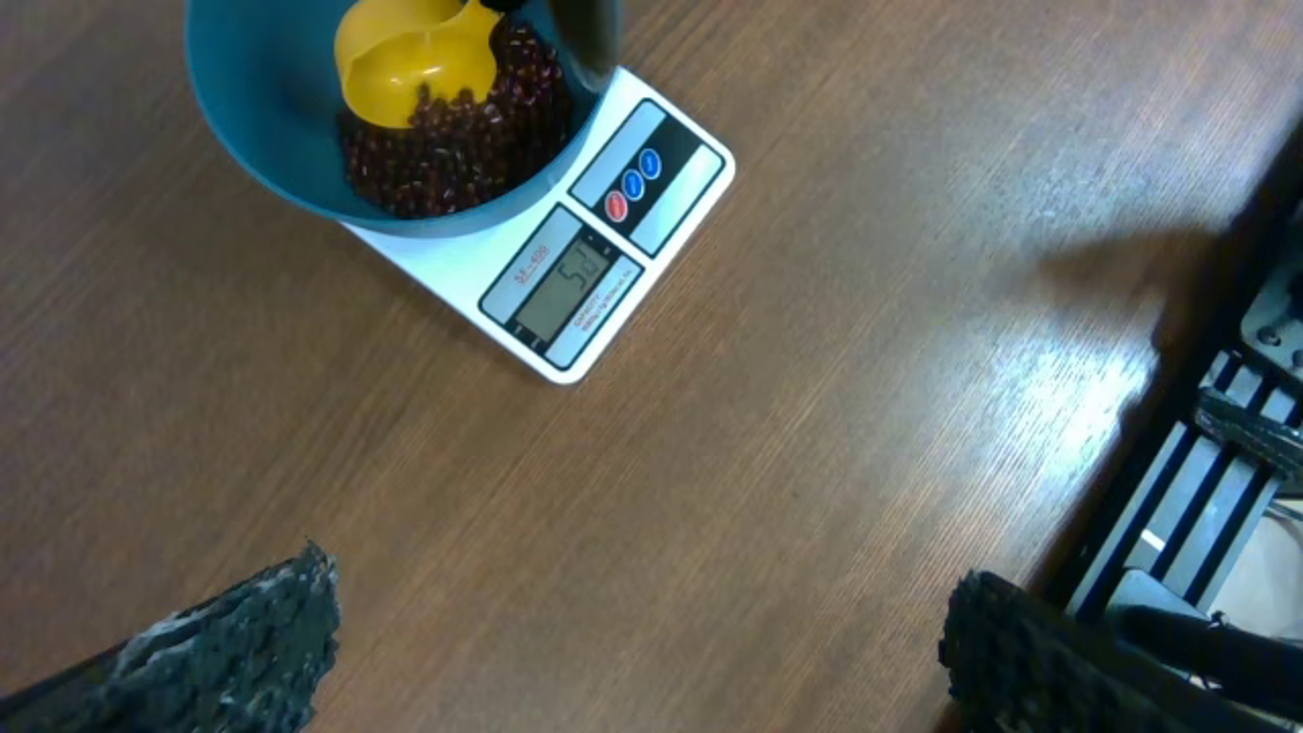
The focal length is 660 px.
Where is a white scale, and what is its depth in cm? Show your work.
Position in the image: (550, 277)
Edges: (459, 313), (637, 80)
Span in pixels = √((637 − 459)² + (313 − 80)²) = 293 px
Real span ≈ 15.2 cm
Depth = focal length × real span ÷ span in pixels = 660 × 15.2 ÷ 293 = 34.2 cm
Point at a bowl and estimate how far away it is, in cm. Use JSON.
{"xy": [259, 41], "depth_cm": 28.5}
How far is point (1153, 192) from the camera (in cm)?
37.5
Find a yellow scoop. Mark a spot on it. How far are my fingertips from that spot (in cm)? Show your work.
Where the fingertips would meet: pixel (646, 602), depth ≈ 9.5 cm
Yellow scoop: pixel (410, 41), depth ≈ 28.1 cm
Ahead = object depth − fingertip depth = 28.1 − 9.5 = 18.6 cm
Right of the fingertips ≈ -10.3 cm
Down from the fingertips ≈ -17.3 cm
Straight-line distance = √(ahead² + right² + down²) = √(18.6² + (-10.3)² + (-17.3)²) = 27.4 cm
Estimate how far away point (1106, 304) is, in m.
0.363
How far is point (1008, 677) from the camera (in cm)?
8.5
